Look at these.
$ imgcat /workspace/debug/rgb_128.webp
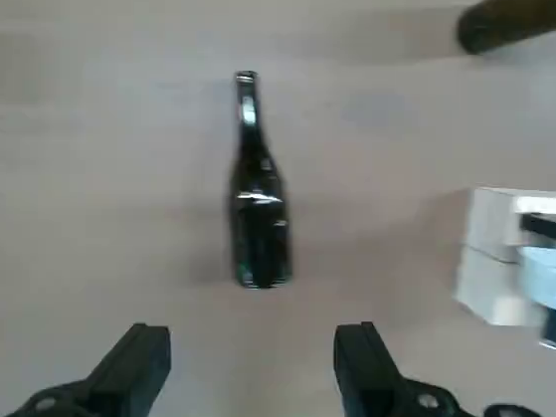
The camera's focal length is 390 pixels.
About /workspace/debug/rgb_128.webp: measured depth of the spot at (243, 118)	51.6 cm
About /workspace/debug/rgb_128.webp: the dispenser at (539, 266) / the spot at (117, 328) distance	59.3 cm
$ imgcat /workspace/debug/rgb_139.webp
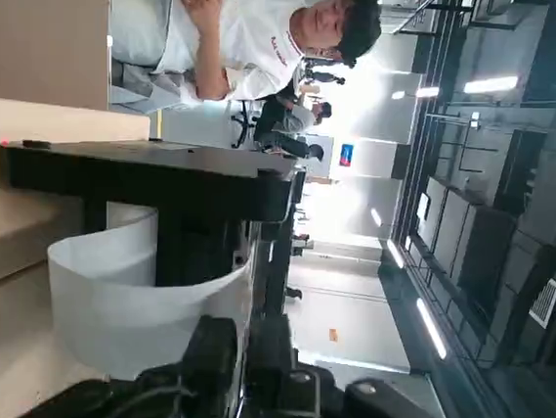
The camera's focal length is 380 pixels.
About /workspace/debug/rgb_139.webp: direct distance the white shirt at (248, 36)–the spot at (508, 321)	417.8 cm
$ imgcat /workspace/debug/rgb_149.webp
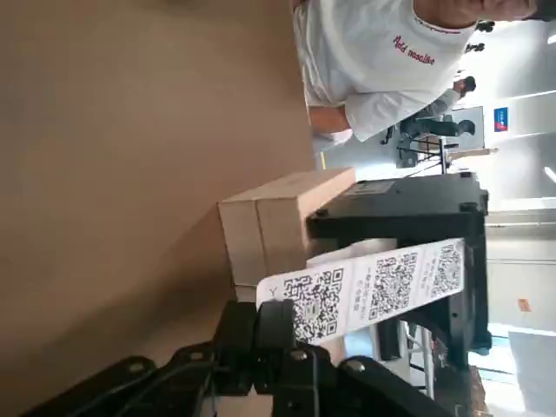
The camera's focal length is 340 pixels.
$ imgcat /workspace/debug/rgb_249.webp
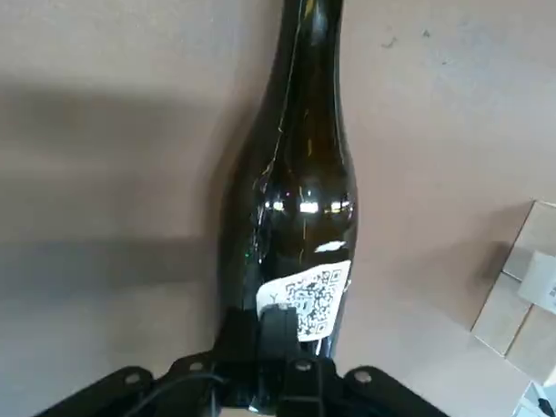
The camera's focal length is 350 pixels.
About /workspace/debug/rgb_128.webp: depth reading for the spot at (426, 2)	56.9 cm
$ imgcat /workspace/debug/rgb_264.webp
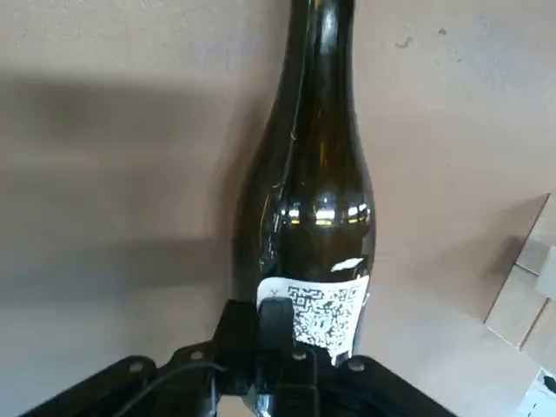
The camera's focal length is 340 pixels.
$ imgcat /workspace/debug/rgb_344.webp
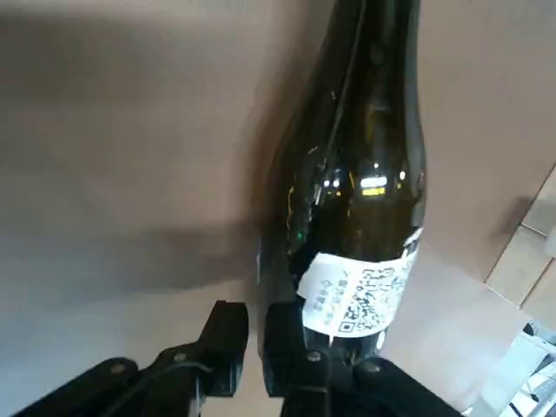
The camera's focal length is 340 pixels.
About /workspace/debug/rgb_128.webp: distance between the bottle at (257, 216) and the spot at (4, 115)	37.1 cm
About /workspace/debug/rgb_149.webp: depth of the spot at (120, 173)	26.5 cm
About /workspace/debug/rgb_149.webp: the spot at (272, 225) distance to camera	34.0 cm
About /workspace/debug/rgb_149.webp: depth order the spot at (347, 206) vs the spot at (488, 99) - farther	the spot at (488, 99)
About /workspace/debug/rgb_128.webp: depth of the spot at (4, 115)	51.8 cm
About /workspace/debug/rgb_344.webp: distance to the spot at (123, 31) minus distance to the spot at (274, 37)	-3.0 cm
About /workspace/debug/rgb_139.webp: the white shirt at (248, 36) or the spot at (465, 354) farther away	the spot at (465, 354)
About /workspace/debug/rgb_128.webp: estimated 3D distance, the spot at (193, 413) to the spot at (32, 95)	54.6 cm
